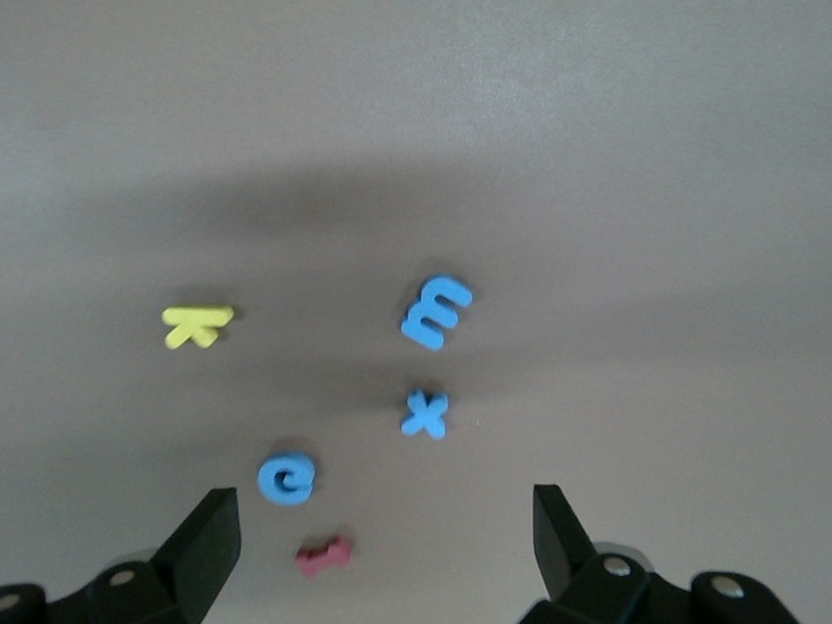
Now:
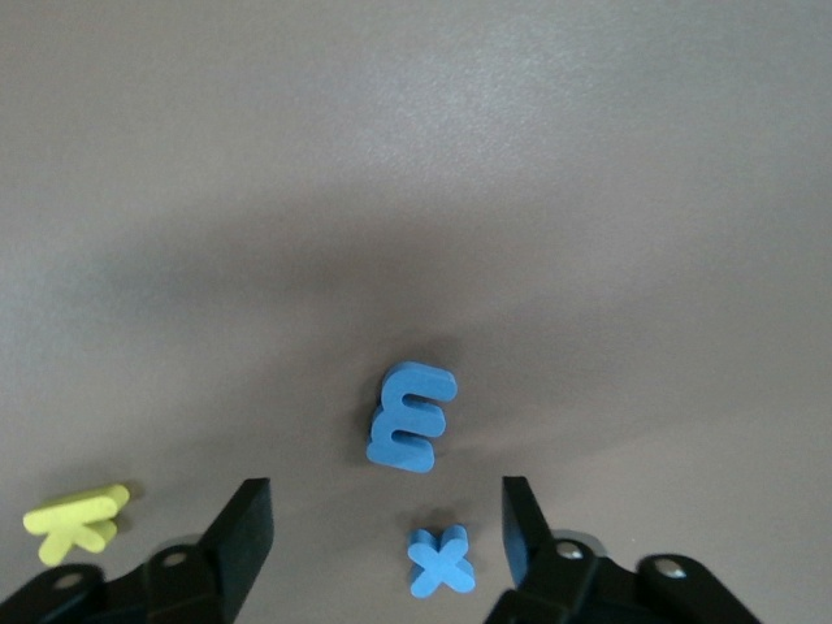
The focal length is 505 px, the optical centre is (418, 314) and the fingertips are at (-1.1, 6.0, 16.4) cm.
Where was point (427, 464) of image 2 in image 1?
[437, 345]
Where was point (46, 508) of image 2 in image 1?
[181, 308]
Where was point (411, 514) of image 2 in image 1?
[416, 376]
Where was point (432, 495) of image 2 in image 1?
[433, 368]
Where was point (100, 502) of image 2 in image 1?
[217, 313]
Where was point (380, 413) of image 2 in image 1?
[417, 302]
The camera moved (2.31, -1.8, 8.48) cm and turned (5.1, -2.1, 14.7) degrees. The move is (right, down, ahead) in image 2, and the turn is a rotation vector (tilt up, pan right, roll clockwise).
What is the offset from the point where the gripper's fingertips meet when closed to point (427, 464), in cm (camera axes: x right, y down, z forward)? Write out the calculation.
Same point in image 1: (437, 345)
Lens distortion: small
Without the rotation = (437, 345) rotated by (-5.1, 2.1, -14.7) degrees = (469, 382)
Parallax in y = 382 − 464 = -82 px
Pixels from centre = 382 − 314 = 68 px
Depth = (focal length × move down − pixels from centre × move ahead) ÷ parallax = (505 × (-1.8) − 68 × 8.48) ÷ (-82) = (-909 − 576.64) ÷ (-82) = -1485.64 ÷ (-82) = 18.1 cm
Right of the camera = (x − centre x) × depth ÷ focal length = (427 − 418) × 18.1 ÷ 505 = 0.3 cm
Down from the camera = (y − centre y) × depth ÷ focal length = (464 − 314) × 18.1 ÷ 505 = 5.4 cm
Offset = (right, down, depth) − fingertips = (0.3, 5.4, 18.1) − (-1.1, 6.0, 16.4) = (1.4, -0.6, 1.7) cm
Between the fingers? no
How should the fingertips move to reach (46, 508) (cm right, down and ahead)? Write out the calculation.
Same point in image 1: (181, 308)
Lens distortion: small
Without the rotation = (181, 308) rotated by (-5.1, 2.1, -14.7) degrees = (213, 410)
Parallax in x = 213 − 46 = 167 px
Pixels from centre = 213 − 418 = -205 px
Depth = (focal length × move right − pixels from centre × move ahead) ÷ parallax = (505 × 2.31 − (-205) × 8.48) ÷ 167 = (1166.55 − (-1738.4)) ÷ 167 = 2904.95 ÷ 167 = 17.4 cm
Right of the camera ≈ -13.0 cm
Down from the camera ≈ 6.8 cm
Offset = (right, down, depth) − fingertips = (-13.0, 6.8, 17.4) − (-1.1, 6.0, 16.4) = (-11.9, 0.8, 1.0) cm
Between the fingers? no
